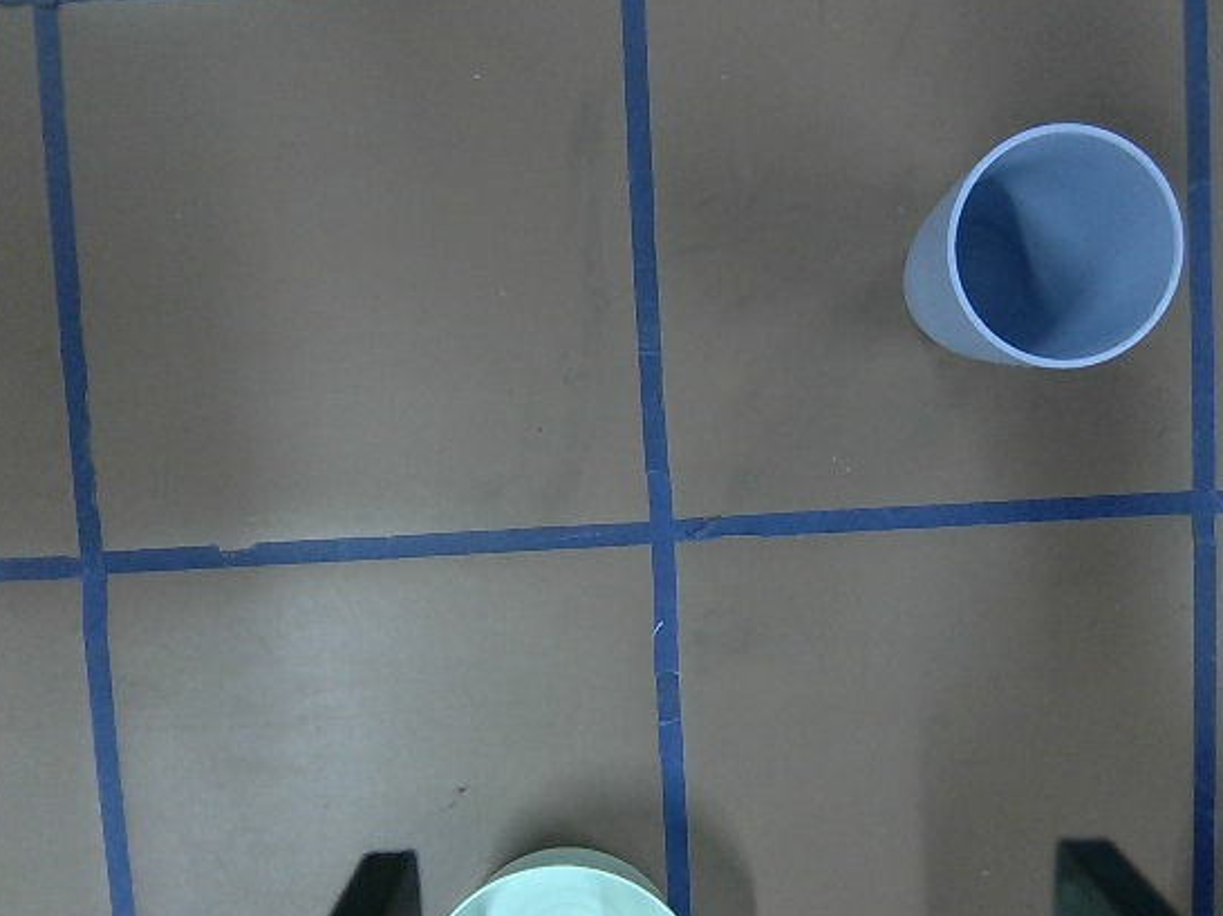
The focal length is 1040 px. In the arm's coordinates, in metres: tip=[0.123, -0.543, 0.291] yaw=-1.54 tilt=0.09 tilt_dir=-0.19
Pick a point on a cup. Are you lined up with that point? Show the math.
Cup: pixel (1044, 267)
Where the gripper would land: (671, 613)
Error right in the image ≈ 0.155 m
Error up in the image ≈ 0.140 m
Image right, in the arm's axes = (cos(yaw), sin(yaw)) = (cos(-1.54), sin(-1.54)) = (0.031, -1.000)
Image up, in the arm's axes = (-sin(yaw), cos(yaw)) = (1.000, 0.031)
Move = error right · image right + error up · image up = 0.155 · (0.031, -1.000) + 0.140 · (1.000, 0.031) = (0.145, -0.151) m
New position = tip + move = (0.123, -0.543) + (0.145, -0.151) = (0.268, -0.694) m
Distance to move = √(0.145² + (-0.151)²) = 0.209 m
Lined up (within 0.02 m)? 0.209 ≥ 0.02, so no
